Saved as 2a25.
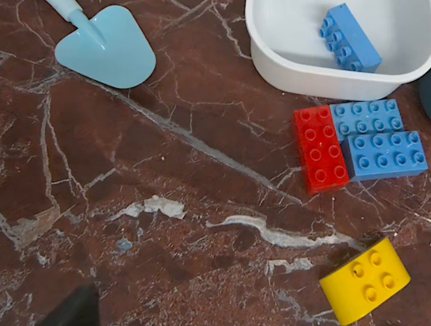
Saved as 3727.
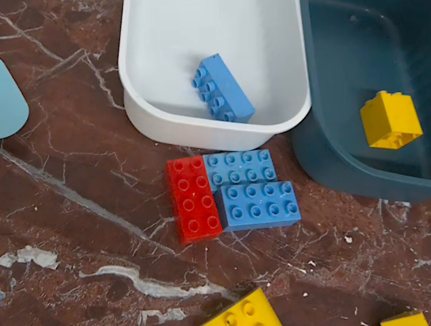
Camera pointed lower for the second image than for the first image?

no

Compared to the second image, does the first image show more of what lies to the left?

yes

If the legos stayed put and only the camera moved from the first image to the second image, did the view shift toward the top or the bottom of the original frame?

the top

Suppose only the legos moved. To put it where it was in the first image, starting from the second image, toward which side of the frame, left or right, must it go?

right

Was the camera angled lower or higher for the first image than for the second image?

lower

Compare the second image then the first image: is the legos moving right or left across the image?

right

